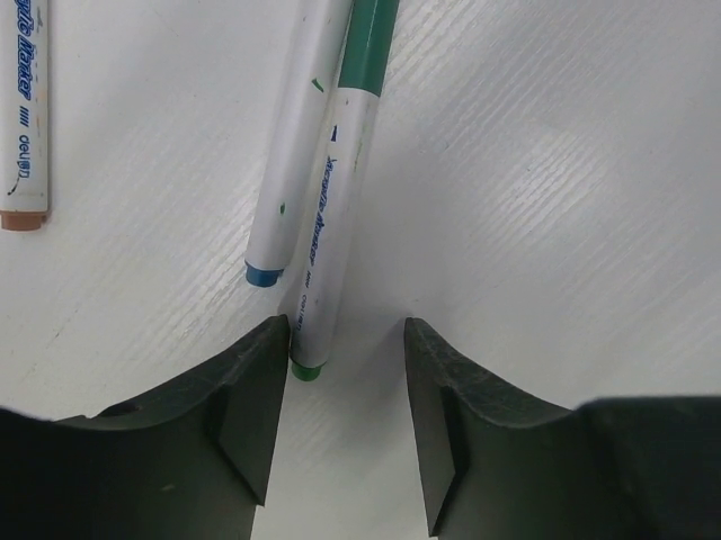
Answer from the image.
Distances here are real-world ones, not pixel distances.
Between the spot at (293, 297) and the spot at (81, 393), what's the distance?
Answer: 9 centimetres
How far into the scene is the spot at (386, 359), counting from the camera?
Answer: 15 centimetres
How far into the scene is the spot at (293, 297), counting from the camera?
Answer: 15 centimetres
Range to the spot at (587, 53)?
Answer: 13 centimetres
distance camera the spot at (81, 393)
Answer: 16 centimetres
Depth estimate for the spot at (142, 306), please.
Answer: 15 centimetres
